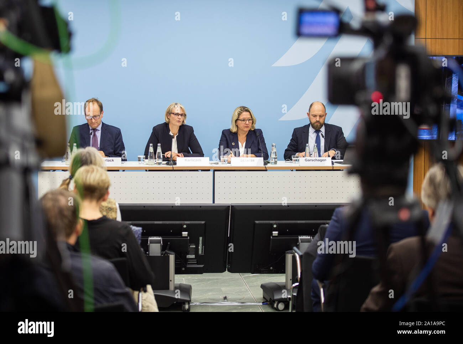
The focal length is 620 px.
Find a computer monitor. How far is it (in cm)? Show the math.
Location: (260, 233)
Opposite edges: (228, 253), (343, 203)
Apparent span = sqrt((343 - 228)^2 + (253 - 203)^2) = 125 px
True span: about 80.4 cm
Depth = focal length * true span / apparent span = 620 * 80.4 / 125 = 398.8 cm
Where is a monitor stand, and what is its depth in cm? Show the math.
Location: (280, 288)
Opposite edges: (272, 307), (292, 251)
Apparent span = sqrt((292 - 272)^2 + (307 - 251)^2) = 59 px
True span: about 42.6 cm
Depth = focal length * true span / apparent span = 620 * 42.6 / 59 = 447.7 cm
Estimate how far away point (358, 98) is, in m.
2.596
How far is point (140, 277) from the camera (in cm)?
345.8
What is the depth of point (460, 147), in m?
2.656
